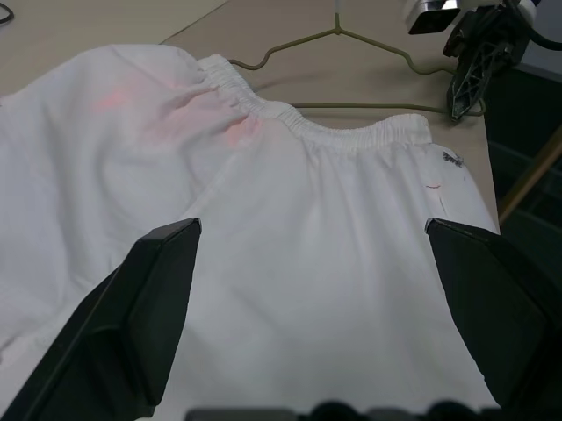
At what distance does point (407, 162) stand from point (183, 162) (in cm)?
17.1

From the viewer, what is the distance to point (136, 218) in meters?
0.22

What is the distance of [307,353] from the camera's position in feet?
0.57

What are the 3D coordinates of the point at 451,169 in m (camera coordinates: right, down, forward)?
(0.119, -0.030, 0.239)

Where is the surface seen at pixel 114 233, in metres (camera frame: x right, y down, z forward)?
(-0.102, 0.013, 0.213)

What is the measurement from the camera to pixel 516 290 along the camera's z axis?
2.64 inches

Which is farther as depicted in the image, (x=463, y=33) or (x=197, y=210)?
(x=463, y=33)

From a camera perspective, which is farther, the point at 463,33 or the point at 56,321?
the point at 463,33

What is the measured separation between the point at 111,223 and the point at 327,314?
0.14 metres

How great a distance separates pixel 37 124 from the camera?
279 mm

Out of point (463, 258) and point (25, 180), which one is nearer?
point (463, 258)

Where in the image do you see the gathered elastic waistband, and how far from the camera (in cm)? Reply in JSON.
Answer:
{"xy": [350, 132], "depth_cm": 29.6}

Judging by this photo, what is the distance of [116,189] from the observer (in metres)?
0.24

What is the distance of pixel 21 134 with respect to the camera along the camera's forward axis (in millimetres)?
269

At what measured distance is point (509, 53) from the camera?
0.31m

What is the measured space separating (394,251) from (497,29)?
0.787 feet

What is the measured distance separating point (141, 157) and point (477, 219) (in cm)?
24.0

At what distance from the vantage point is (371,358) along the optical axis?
0.17 m
